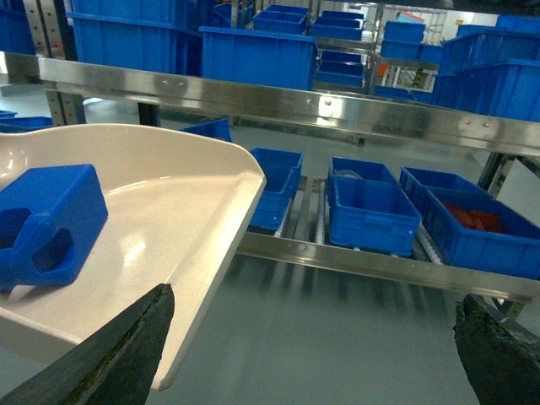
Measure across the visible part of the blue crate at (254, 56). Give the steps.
Physical span ≈ 35.3 cm
Opposite edges: (203, 51), (314, 64)
Apparent span = √((314 − 203)² + (64 − 51)²) = 112 px
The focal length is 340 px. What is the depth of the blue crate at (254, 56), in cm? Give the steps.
Depth = focal length × physical span ÷ apparent span = 340 × 35.3 ÷ 112 = 107.2 cm
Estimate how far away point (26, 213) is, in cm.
20.3
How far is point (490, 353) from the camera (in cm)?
8.1
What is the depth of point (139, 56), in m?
1.114
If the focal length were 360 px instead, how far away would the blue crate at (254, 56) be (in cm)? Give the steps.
Depth = focal length × physical span ÷ apparent span = 360 × 35.3 ÷ 112 = 113.5 cm
